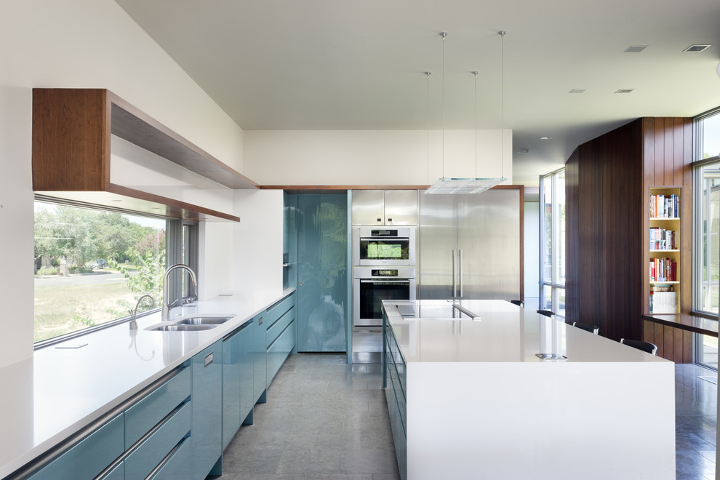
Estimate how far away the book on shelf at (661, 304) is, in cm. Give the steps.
Edge pixels: (649, 302), (677, 302)
Physical size: about 32.2 cm
Size in the image = 677 - 649 = 28 px
Focal length: about 430 px
Depth = focal length * physical size / size in the image = 430 * 32.2 / 28 = 494.5 cm
